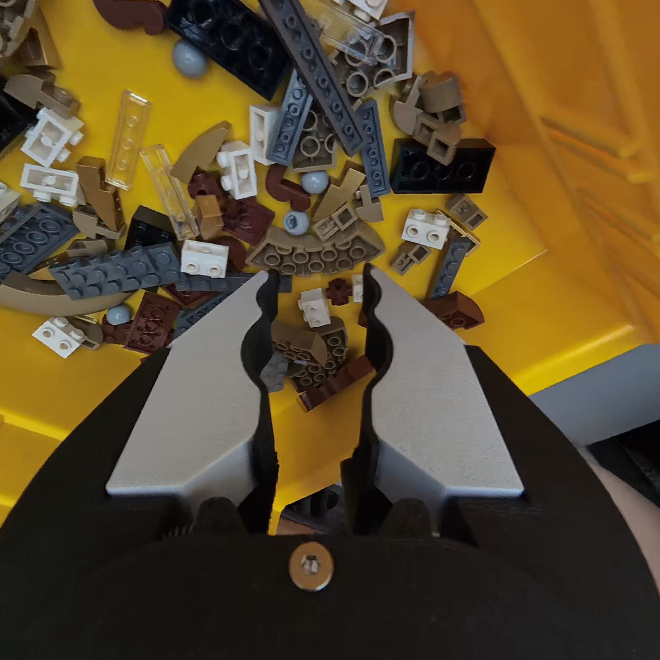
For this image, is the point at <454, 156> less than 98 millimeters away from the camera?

No.

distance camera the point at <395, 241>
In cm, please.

15.6 centimeters.

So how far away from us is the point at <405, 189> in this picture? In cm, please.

13.0 centimeters.

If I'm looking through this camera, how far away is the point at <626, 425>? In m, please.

0.288 meters.

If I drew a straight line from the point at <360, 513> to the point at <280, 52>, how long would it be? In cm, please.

17.4 centimeters.

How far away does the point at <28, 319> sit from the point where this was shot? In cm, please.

16.1 centimeters.

